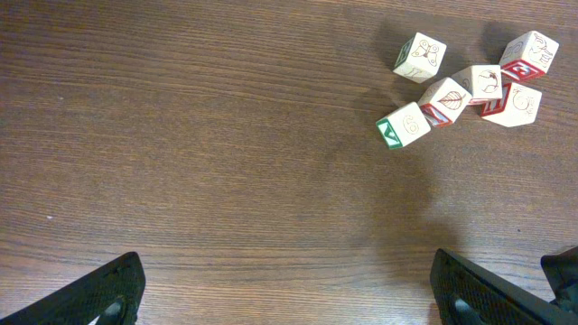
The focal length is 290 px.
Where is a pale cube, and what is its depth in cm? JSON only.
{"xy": [418, 62], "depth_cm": 25.9}
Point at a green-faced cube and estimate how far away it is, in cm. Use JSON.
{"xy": [404, 125], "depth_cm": 25.6}
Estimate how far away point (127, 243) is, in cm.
26.3
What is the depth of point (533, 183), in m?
0.297
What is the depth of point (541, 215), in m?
0.297
